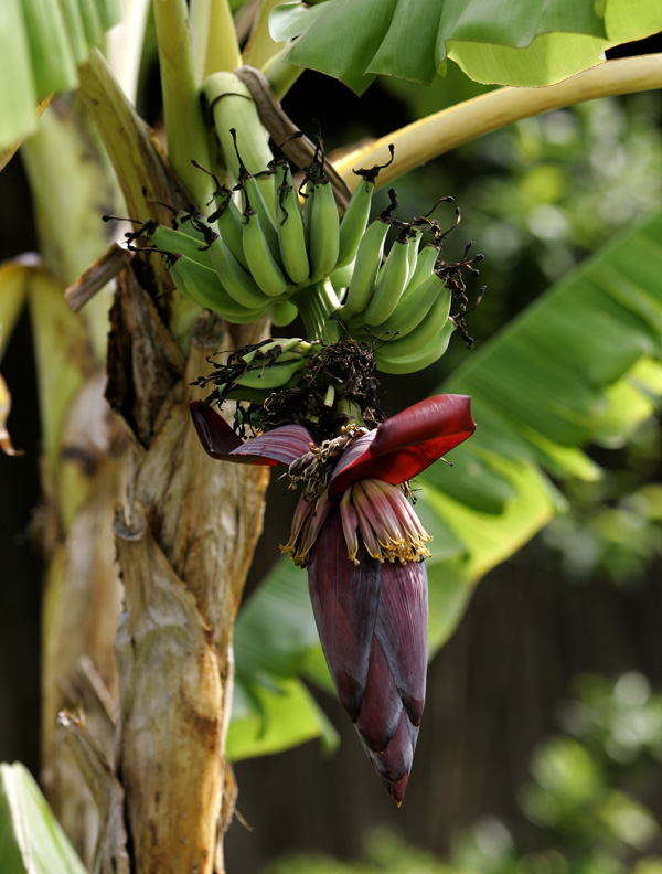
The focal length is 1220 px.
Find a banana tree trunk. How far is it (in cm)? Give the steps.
Pixel: (137, 572)
Opposite edges: (131, 119), (153, 870)
Apparent span = √((153 − 131)² + (870 − 119)²) = 751 px
True span ≈ 67.1 cm
Distance = focal length × true span / apparent span = 1220 × 67.1 / 751 = 109.0 cm
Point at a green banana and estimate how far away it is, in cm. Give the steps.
Pixel: (358, 213)
Opposite edges: (339, 267), (390, 146)
Apparent span = √((390 − 339)² + (267 − 146)²) = 131 px
True span ≈ 10.1 cm
Distance = focal length × true span / apparent span = 1220 × 10.1 / 131 = 94.1 cm
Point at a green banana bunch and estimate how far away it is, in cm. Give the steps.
Pixel: (309, 269)
Opposite edges: (147, 223), (458, 322)
Apparent span = √((458 − 147)² + (322 − 223)²) = 326 px
True span ≈ 24.7 cm
Distance = focal length × true span / apparent span = 1220 × 24.7 / 326 = 92.4 cm
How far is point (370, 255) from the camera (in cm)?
91.0
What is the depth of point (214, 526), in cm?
108.4
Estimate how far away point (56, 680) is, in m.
1.428
